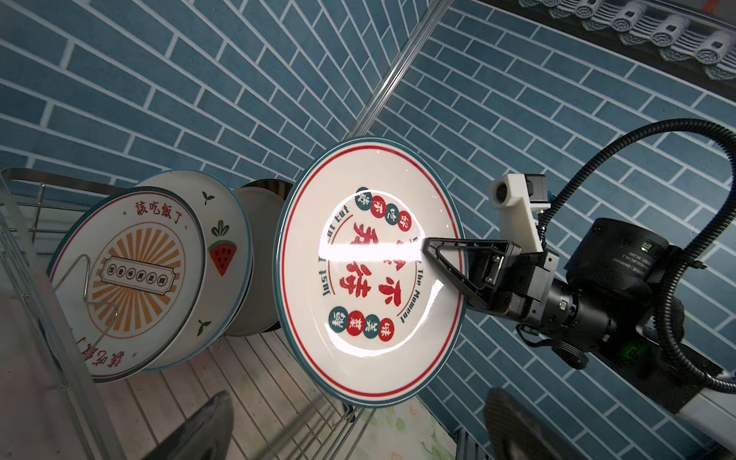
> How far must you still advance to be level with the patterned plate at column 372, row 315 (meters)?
0.110 meters
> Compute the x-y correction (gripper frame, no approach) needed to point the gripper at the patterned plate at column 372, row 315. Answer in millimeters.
right: 14 millimeters, down: 55 millimeters
